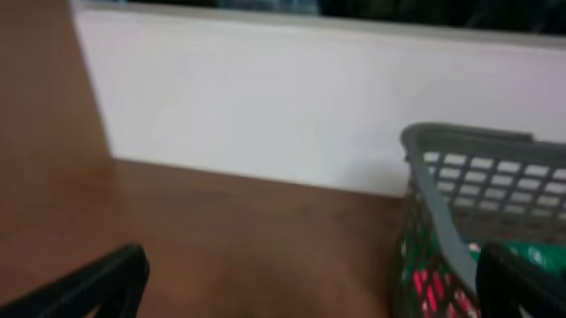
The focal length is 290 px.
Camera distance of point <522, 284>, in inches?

2.7 inches

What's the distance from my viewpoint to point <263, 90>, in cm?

61.9 centimetres

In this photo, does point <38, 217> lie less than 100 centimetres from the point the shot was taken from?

Yes

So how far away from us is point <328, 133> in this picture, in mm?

652 millimetres

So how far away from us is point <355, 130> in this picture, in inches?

25.1 inches

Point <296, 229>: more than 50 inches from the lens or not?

No

